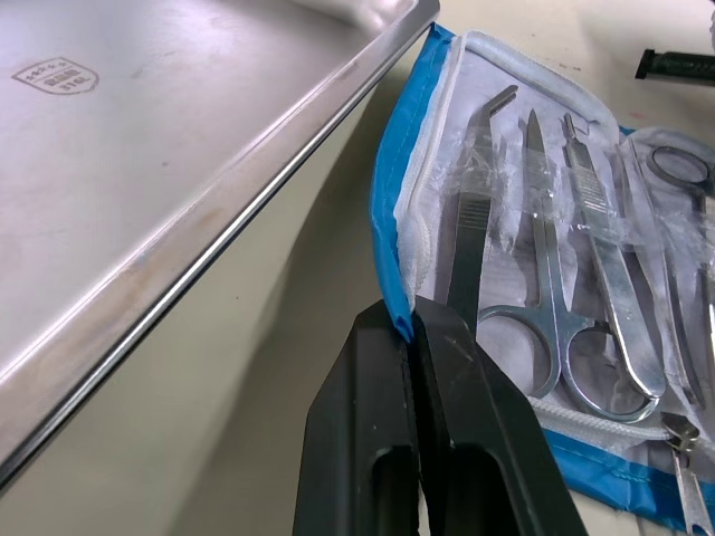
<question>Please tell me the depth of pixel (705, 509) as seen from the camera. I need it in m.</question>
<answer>0.09 meters</answer>
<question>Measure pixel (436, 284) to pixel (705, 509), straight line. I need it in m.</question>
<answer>0.07 meters</answer>
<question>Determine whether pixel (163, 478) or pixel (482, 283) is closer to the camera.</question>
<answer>pixel (163, 478)</answer>
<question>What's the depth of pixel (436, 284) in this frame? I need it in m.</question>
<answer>0.11 meters</answer>
